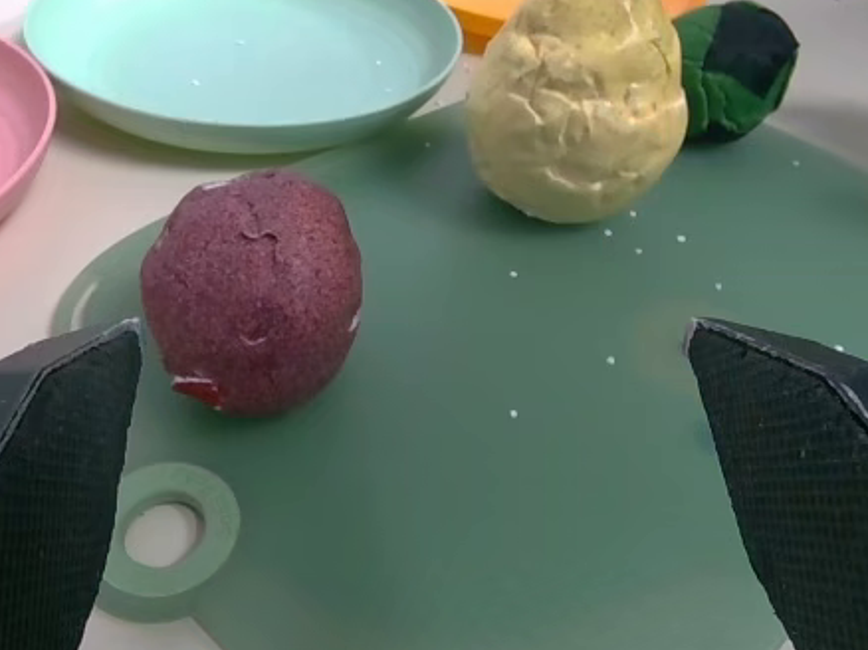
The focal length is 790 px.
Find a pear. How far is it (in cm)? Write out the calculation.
Location: (575, 96)
Opposite edges: (485, 184), (668, 20)
Span in the image = √((668 - 485)² + (184 - 20)²) = 246 px
Real span ≈ 7.5 cm
Depth = focal length · real span / span in the image = 790 · 7.5 / 246 = 24.1 cm
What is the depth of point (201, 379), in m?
0.19
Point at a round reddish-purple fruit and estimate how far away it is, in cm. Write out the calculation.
Location: (254, 264)
Opposite edges: (226, 182), (284, 411)
Span in the image = √((284 - 226)² + (411 - 182)²) = 236 px
Real span ≈ 5.8 cm
Depth = focal length · real span / span in the image = 790 · 5.8 / 236 = 19.4 cm
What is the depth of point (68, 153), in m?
0.29
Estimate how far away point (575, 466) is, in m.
0.20
